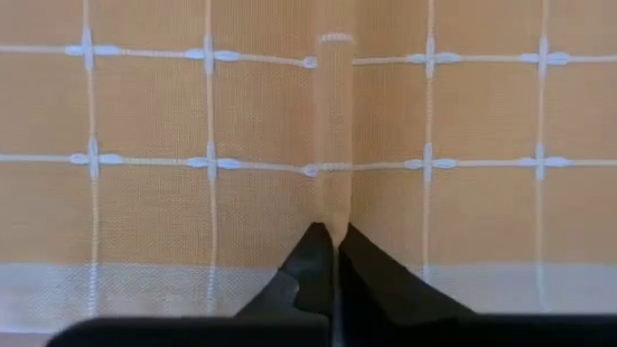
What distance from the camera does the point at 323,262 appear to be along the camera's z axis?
0.255 ft

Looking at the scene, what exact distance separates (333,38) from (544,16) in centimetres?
6.8

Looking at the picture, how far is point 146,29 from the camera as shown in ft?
0.37

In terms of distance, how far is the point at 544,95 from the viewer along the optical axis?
0.402 ft

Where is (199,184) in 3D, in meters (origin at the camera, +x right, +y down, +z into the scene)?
(-0.036, 0.004, 0.119)

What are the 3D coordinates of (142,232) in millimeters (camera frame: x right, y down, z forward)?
(-56, 20, 119)

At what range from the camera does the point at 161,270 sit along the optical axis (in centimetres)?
12.0

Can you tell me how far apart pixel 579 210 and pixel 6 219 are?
194mm

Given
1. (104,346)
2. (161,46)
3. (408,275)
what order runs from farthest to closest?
(161,46) → (408,275) → (104,346)

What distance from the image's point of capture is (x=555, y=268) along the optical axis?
0.13 metres

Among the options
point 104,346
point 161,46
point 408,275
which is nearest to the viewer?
point 104,346

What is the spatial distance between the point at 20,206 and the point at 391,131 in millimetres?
126

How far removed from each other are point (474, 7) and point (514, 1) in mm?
13

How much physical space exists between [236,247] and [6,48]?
97mm

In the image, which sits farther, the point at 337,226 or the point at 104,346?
the point at 337,226

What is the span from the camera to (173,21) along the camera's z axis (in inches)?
4.46

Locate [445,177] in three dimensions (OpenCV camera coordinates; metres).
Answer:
(0.046, 0.001, 0.123)

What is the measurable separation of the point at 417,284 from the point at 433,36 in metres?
0.09

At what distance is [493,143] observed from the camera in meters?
0.12

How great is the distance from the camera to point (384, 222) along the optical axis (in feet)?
0.40

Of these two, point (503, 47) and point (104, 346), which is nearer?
point (104, 346)

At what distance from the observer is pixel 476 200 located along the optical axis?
12.4 cm

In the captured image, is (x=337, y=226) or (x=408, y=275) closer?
(x=408, y=275)
